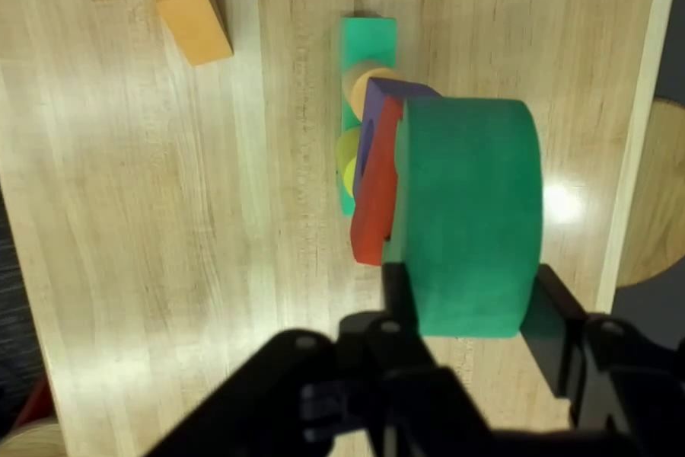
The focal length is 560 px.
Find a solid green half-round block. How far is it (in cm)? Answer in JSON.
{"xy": [472, 202], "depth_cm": 15.7}
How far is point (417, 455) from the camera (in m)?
0.08
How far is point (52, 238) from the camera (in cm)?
52.6
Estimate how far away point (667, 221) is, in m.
0.99
